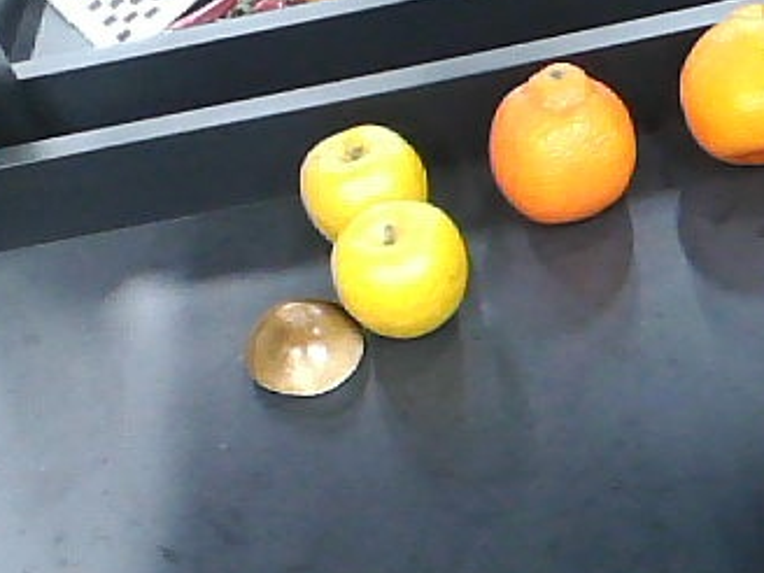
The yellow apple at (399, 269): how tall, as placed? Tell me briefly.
It stands 64 mm high.

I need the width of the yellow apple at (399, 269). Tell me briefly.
79 mm

